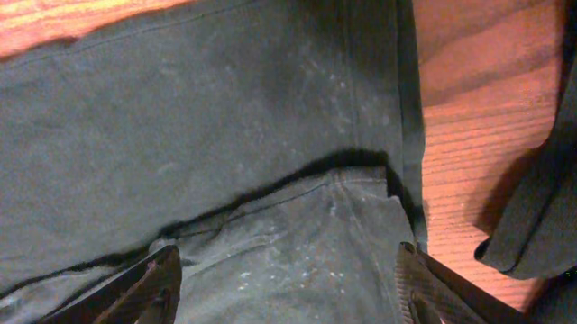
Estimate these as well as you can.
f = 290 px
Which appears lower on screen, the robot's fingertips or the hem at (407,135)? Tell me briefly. In the shot, the robot's fingertips appear lower than the hem at (407,135).
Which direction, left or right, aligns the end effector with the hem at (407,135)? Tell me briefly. Easy: right.
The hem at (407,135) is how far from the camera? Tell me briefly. Looks like 14.5 cm.
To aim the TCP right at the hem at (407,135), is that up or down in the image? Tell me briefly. In the picture, up.
